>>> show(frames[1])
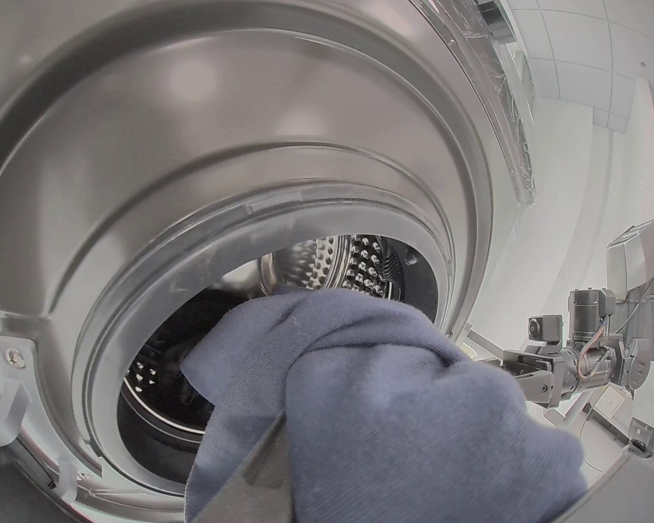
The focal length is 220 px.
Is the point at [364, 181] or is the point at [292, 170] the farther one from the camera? The point at [364, 181]
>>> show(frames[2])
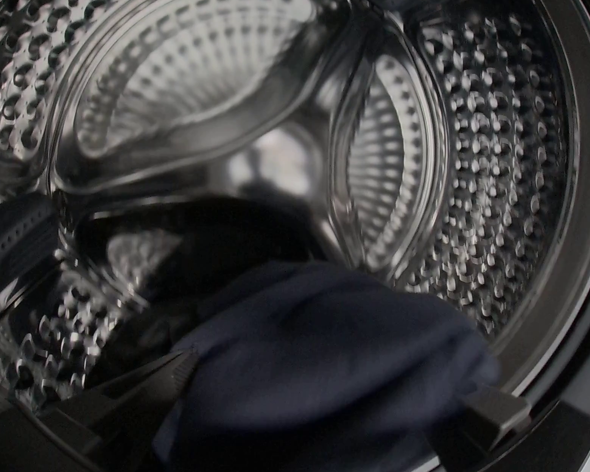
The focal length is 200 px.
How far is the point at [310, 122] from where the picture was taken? About 6.1 in
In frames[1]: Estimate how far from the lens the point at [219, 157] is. About 2.5 in
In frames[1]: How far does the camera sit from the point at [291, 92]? About 2.6 in
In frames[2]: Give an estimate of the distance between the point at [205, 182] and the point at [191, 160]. About 0.9 in
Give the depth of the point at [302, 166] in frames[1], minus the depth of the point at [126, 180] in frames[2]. -2.3 in
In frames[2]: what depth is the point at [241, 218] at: About 6.9 in
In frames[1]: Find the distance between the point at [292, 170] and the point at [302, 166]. About 0.2 in
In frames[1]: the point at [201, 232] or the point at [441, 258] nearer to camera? The point at [201, 232]
